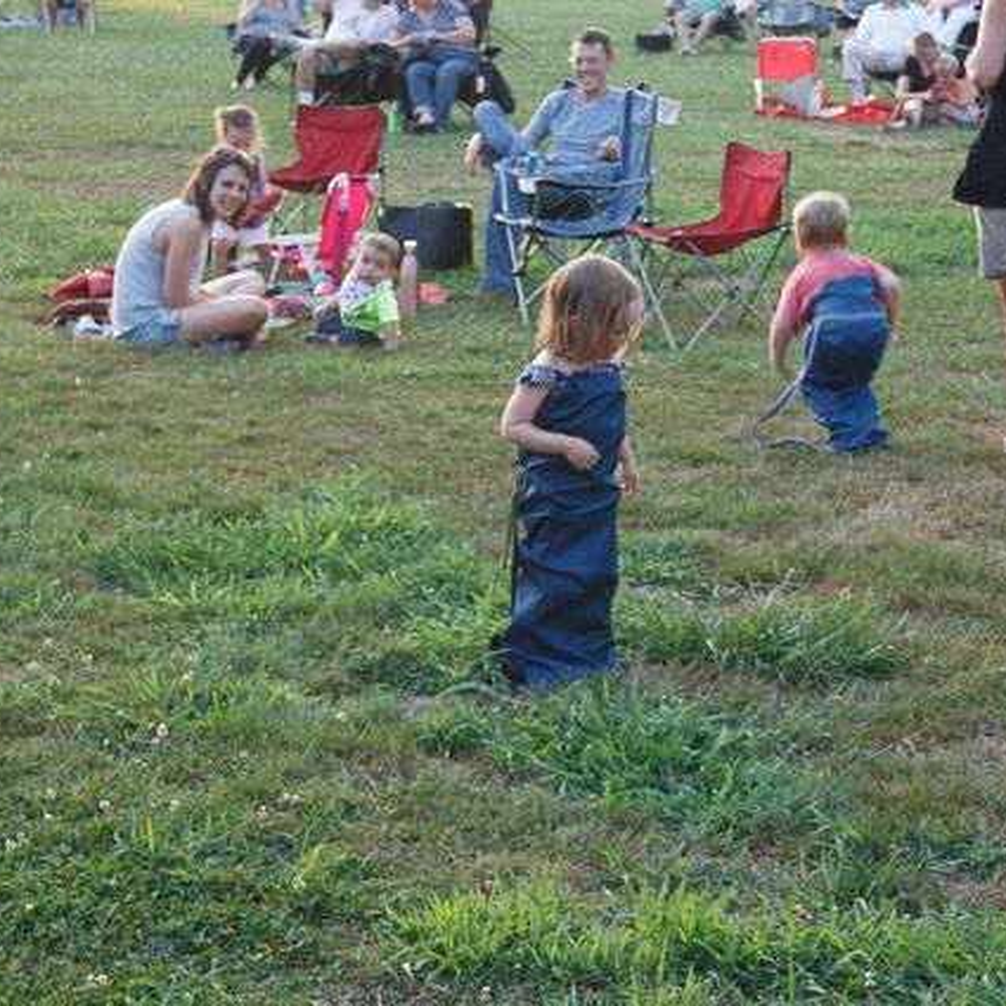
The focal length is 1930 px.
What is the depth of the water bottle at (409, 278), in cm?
919.5
